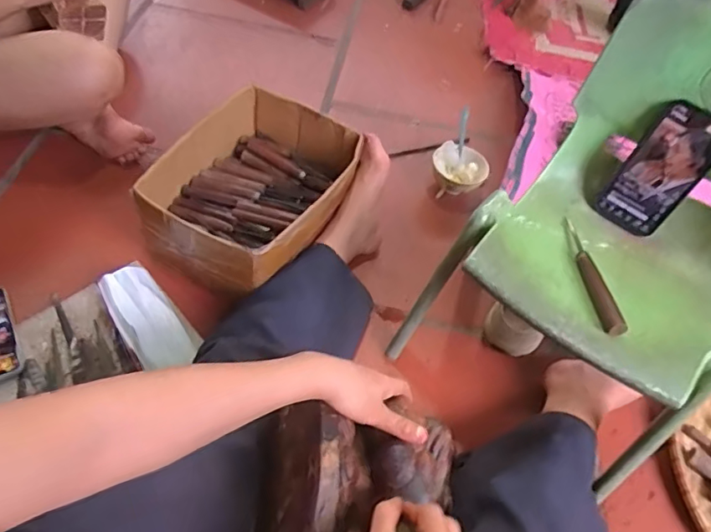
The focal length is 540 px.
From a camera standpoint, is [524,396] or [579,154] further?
[524,396]

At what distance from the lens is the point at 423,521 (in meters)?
0.42

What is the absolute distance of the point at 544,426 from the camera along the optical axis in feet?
2.30

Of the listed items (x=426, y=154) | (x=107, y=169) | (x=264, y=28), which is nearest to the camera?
(x=107, y=169)

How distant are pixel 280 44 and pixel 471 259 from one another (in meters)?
0.86

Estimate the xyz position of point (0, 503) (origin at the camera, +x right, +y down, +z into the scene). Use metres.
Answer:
(-0.190, 0.127, 0.280)

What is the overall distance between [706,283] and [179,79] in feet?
3.31

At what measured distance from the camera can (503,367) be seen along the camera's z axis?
85.3 cm

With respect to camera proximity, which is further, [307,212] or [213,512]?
[307,212]

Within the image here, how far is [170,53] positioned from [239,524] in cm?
97.2

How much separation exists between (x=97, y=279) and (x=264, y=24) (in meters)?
0.81

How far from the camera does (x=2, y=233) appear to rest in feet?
2.75

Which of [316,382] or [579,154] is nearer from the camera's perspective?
[316,382]

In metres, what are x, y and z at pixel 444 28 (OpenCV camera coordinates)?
(0.224, -0.604, 1.400)

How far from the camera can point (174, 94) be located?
115.2 centimetres

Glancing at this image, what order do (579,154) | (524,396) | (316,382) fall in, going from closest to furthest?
(316,382), (579,154), (524,396)

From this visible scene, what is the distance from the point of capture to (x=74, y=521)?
0.42 meters

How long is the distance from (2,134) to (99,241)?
0.978 ft

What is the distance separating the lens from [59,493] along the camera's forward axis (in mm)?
322

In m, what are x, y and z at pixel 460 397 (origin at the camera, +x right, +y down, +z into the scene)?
(0.156, 0.198, 0.829)

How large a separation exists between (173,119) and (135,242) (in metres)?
0.45

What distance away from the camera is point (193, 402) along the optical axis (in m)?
0.39

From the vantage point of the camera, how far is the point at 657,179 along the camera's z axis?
2.257ft
